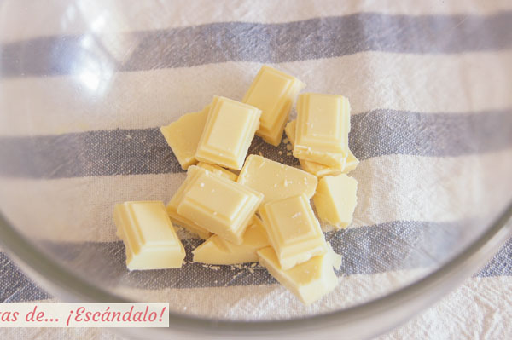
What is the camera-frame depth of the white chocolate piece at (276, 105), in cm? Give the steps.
Edge pixels: (283, 72), (256, 135)
Physical span across the view ≈ 2.8 cm
Apparent span = √((283 − 256)² + (135 − 72)²) = 69 px
Focal length ≈ 740 px
Distance = focal length × physical span ÷ apparent span = 740 × 2.8 ÷ 69 = 30.0 cm
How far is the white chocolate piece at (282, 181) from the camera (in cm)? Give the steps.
Edge pixels: (240, 171), (312, 196)
Physical span across the view ≈ 3.5 cm
Apparent span = √((312 − 240)² + (196 − 171)²) = 76 px
Distance = focal length × physical span ÷ apparent span = 740 × 3.5 ÷ 76 = 34.1 cm
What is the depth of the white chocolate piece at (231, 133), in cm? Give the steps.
Edge pixels: (240, 102), (219, 166)
Physical span across the view ≈ 2.7 cm
Apparent span = √((240 − 219)² + (166 − 102)²) = 67 px
Distance = focal length × physical span ÷ apparent span = 740 × 2.7 ÷ 67 = 29.8 cm
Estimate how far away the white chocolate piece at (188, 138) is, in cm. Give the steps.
Edge pixels: (160, 132), (210, 106)
Physical span across the view ≈ 2.7 cm
Apparent span = √((210 − 160)² + (132 − 106)²) = 56 px
Distance = focal length × physical span ÷ apparent span = 740 × 2.7 ÷ 56 = 35.7 cm
